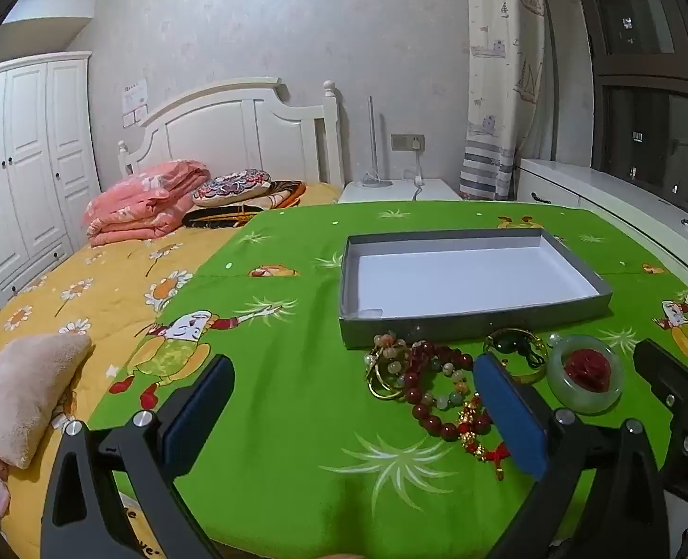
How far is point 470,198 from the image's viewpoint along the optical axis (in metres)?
1.136

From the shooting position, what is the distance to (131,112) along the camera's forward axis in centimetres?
132.6

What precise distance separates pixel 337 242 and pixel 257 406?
287mm

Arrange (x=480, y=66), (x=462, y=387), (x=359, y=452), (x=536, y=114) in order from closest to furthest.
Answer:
(x=359, y=452), (x=462, y=387), (x=536, y=114), (x=480, y=66)

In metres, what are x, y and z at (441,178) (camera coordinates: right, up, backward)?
(0.516, 0.537, -1.422)

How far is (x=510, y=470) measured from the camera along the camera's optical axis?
0.129 metres

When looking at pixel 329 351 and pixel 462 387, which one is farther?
pixel 329 351

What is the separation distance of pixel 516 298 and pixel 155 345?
0.389 metres

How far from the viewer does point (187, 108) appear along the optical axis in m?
1.276

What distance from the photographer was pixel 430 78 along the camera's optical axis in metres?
1.152

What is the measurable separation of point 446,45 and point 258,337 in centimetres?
156.7

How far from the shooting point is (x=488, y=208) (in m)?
0.522

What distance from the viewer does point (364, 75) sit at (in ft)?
3.891

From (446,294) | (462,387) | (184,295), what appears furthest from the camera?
(184,295)

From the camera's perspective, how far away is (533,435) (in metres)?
0.059

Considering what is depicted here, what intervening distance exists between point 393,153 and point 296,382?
141.1 centimetres

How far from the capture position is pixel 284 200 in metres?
1.209

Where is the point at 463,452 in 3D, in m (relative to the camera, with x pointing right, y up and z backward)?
(0.074, -0.110, -0.149)

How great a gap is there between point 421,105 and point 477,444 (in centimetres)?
149.6

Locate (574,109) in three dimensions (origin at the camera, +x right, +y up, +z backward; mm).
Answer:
(903, 671, -715)

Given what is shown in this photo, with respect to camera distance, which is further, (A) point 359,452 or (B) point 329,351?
(B) point 329,351

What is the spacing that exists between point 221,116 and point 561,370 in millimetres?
1717

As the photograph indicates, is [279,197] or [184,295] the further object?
[279,197]
